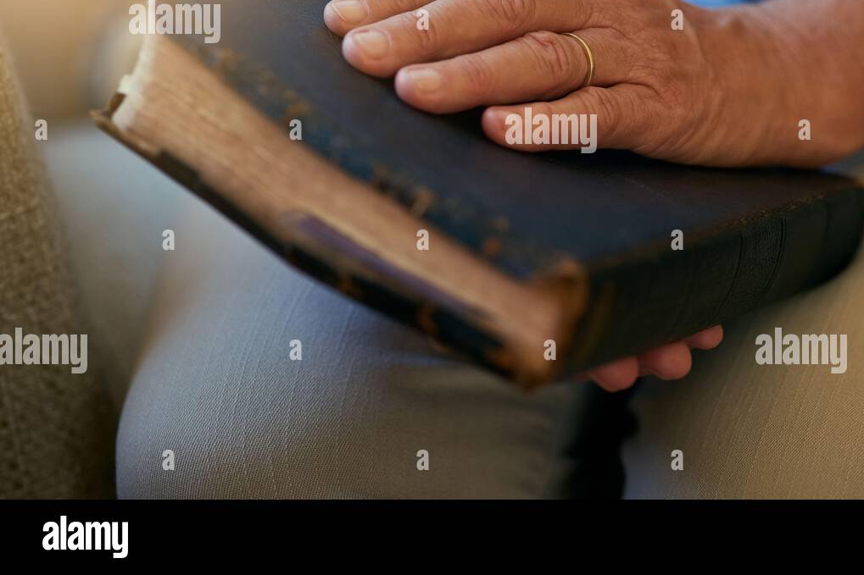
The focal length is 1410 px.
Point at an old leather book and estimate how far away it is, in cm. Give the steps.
Pixel: (458, 193)
Endpoints: (121, 83), (838, 270)
Span in the image = √((838 - 121)² + (270 - 83)²) = 741 px
Physical span ≈ 23.0 cm
Depth = focal length × physical span / span in the image = 1410 × 23.0 / 741 = 43.8 cm
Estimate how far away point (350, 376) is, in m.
0.527
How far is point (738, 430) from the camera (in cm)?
51.9
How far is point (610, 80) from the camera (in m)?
0.508
